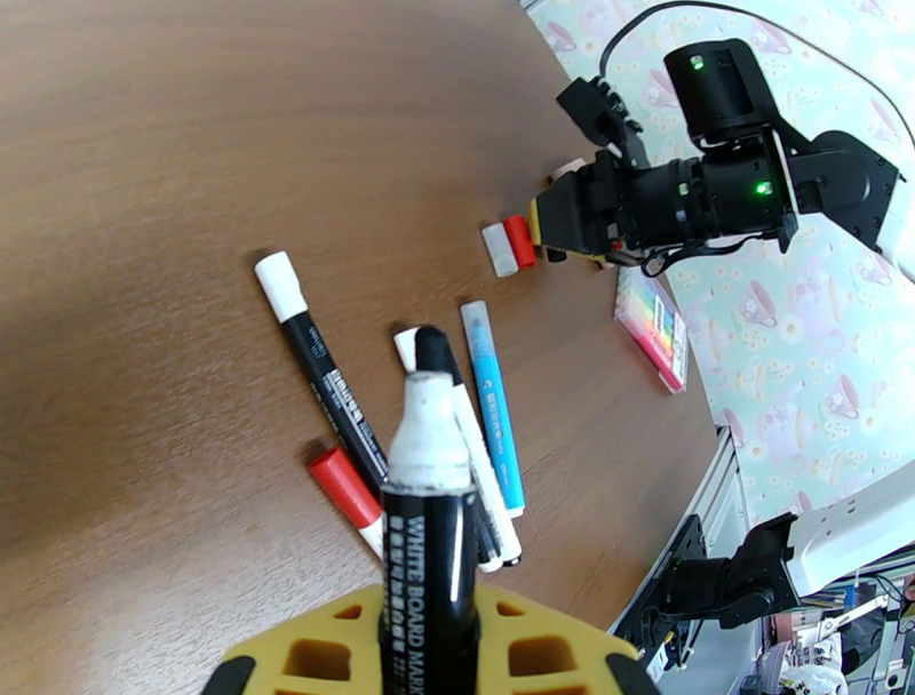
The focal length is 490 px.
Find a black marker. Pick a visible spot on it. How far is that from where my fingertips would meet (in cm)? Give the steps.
Where the fingertips would meet: at (445, 598), depth ≈ 9.0 cm
Black marker: at (430, 621), depth ≈ 6.6 cm
Ahead = object depth - fingertip depth = 6.6 - 9.0 = -2.4 cm
Right of the fingertips ≈ -0.3 cm
Down from the fingertips ≈ -0.9 cm
Total distance = √(ahead² + right² + down²) = √((-2.4)² + (-0.3)² + (-0.9)²) = 2.6 cm
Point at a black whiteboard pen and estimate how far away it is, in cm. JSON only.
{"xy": [275, 271], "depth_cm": 21.6}
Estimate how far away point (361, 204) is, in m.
0.276
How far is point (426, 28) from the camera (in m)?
0.374
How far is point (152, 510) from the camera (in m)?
0.167
